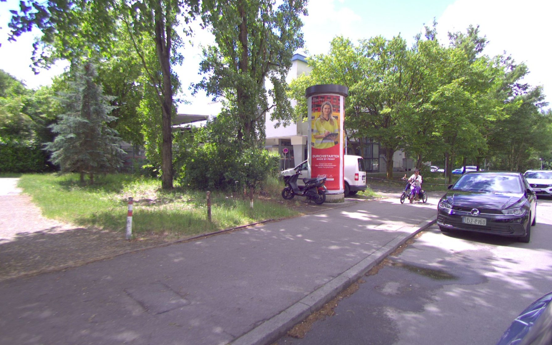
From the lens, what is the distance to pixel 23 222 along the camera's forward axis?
6.51 meters

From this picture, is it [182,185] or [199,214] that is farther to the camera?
[182,185]

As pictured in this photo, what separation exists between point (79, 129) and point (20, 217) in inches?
301

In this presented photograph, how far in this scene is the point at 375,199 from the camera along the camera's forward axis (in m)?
12.0

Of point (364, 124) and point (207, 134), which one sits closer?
point (207, 134)

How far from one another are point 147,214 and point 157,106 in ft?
27.5

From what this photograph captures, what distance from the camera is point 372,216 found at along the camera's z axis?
831 cm

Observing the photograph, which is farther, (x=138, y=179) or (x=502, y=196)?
(x=138, y=179)

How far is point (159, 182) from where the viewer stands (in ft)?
41.7

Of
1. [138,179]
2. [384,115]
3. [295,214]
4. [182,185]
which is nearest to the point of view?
[295,214]

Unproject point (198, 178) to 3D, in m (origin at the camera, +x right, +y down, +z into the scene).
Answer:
(-3.21, 0.21, 12.80)

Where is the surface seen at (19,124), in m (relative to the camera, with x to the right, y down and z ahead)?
(-20.17, -3.62, 24.21)

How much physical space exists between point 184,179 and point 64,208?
4.58 metres

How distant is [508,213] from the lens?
609 centimetres

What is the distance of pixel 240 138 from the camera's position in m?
13.3

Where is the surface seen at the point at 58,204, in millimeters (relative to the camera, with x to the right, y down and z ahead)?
(-6141, 881, 8726)

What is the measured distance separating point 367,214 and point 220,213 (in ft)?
13.5

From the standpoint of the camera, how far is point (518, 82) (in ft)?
93.5

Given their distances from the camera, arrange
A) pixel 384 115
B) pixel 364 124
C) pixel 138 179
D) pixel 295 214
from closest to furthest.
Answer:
pixel 295 214 < pixel 138 179 < pixel 384 115 < pixel 364 124

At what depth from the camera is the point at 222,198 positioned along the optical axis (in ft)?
33.6

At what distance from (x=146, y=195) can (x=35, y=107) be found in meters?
20.2

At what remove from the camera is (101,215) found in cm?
683

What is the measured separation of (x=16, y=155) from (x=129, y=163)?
31.0 ft
